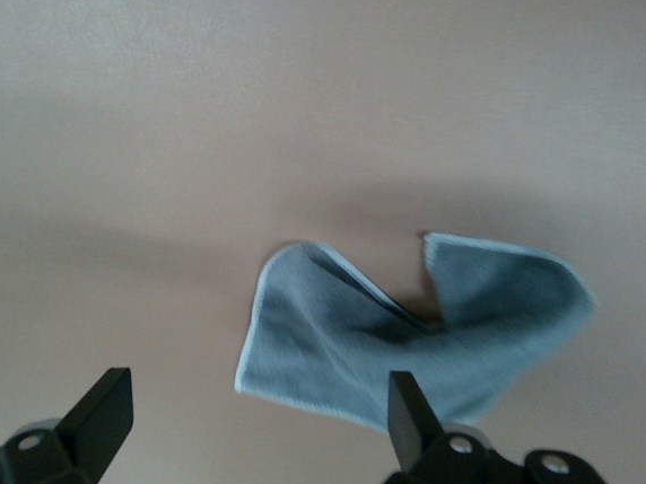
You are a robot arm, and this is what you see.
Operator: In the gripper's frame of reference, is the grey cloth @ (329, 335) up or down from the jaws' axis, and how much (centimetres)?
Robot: Move 2.8 cm down.
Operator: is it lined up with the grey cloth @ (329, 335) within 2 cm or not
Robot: nope
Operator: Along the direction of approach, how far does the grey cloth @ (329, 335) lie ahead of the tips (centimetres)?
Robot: About 11.7 cm along the axis.
